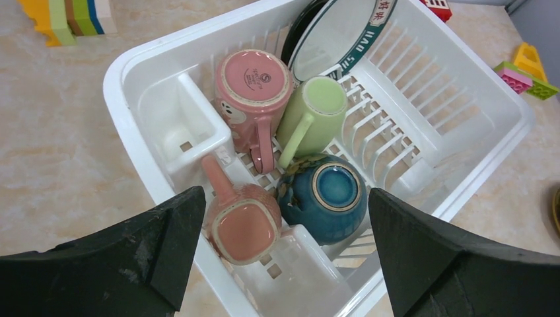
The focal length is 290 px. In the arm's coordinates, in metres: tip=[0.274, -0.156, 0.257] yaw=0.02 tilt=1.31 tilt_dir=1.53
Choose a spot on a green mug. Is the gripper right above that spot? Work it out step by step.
Green mug: at (312, 121)
Going straight down, the gripper lands at: (258, 230)
Gap right in the image ≈ 0.062 m
Gap up in the image ≈ 0.133 m
Image right, in the arm's axes = (cos(yaw), sin(yaw)) = (cos(0.02), sin(0.02)) = (1.000, 0.020)
Image up, in the arm's axes = (-sin(yaw), cos(yaw)) = (-0.020, 1.000)
Move = gap right × image right + gap up × image up = 0.062 × (1.000, 0.020) + 0.133 × (-0.020, 1.000) = (0.059, 0.134) m
Target = tip + move = (0.274, -0.156) + (0.059, 0.134) = (0.333, -0.022) m
Distance to move = √(0.059² + 0.134²) = 0.146 m
Lined up (within 0.02 m)? 0.146 ≥ 0.02, so no
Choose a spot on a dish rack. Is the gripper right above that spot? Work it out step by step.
Dish rack: at (438, 121)
Going straight down, the gripper lands at: (258, 230)
Gap right in the image ≈ 0.293 m
Gap up in the image ≈ 0.200 m
Image right, in the arm's axes = (cos(yaw), sin(yaw)) = (cos(0.02), sin(0.02)) = (1.000, 0.020)
Image up, in the arm's axes = (-sin(yaw), cos(yaw)) = (-0.020, 1.000)
Move = gap right × image right + gap up × image up = 0.293 × (1.000, 0.020) + 0.200 × (-0.020, 1.000) = (0.289, 0.206) m
Target = tip + move = (0.274, -0.156) + (0.289, 0.206) = (0.563, 0.050) m
Distance to move = √(0.289² + 0.206²) = 0.355 m
Lined up (within 0.02 m)? 0.355 ≥ 0.02, so no
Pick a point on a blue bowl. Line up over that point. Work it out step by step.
Blue bowl: at (321, 199)
Going straight down, the gripper lands at: (258, 230)
Gap right in the image ≈ 0.080 m
Gap up in the image ≈ 0.050 m
Image right, in the arm's axes = (cos(yaw), sin(yaw)) = (cos(0.02), sin(0.02)) = (1.000, 0.020)
Image up, in the arm's axes = (-sin(yaw), cos(yaw)) = (-0.020, 1.000)
Move = gap right × image right + gap up × image up = 0.080 × (1.000, 0.020) + 0.050 × (-0.020, 1.000) = (0.079, 0.052) m
Target = tip + move = (0.274, -0.156) + (0.079, 0.052) = (0.353, -0.104) m
Distance to move = √(0.079² + 0.052²) = 0.095 m
Lined up already (within 0.02 m)? 0.095 ≥ 0.02, so no
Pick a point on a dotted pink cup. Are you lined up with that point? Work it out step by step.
Dotted pink cup: at (253, 76)
Going straight down, the gripper lands at: (258, 230)
Gap right in the image ≈ -0.011 m
Gap up in the image ≈ 0.169 m
Image right, in the arm's axes = (cos(yaw), sin(yaw)) = (cos(0.02), sin(0.02)) = (1.000, 0.020)
Image up, in the arm's axes = (-sin(yaw), cos(yaw)) = (-0.020, 1.000)
Move = gap right × image right + gap up × image up = -0.011 × (1.000, 0.020) + 0.169 × (-0.020, 1.000) = (-0.014, 0.169) m
Target = tip + move = (0.274, -0.156) + (-0.014, 0.169) = (0.260, 0.013) m
Distance to move = √((-0.014)² + 0.169²) = 0.170 m
Lined up (within 0.02 m)? 0.170 ≥ 0.02, so no
